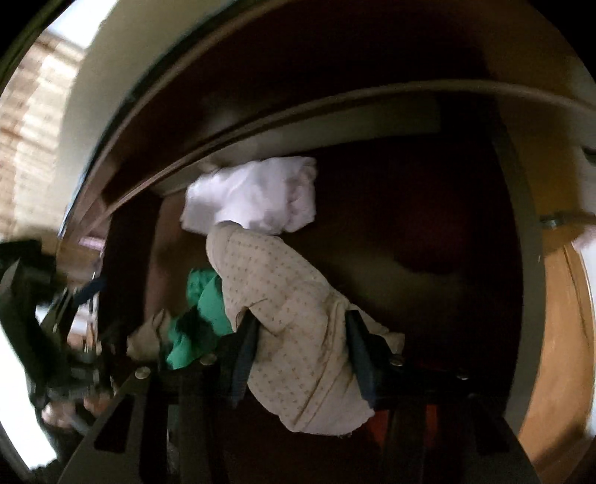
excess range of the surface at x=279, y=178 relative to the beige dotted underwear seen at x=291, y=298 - 6.8 cm
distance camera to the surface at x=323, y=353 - 9.4 cm
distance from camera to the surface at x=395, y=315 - 13.3 cm
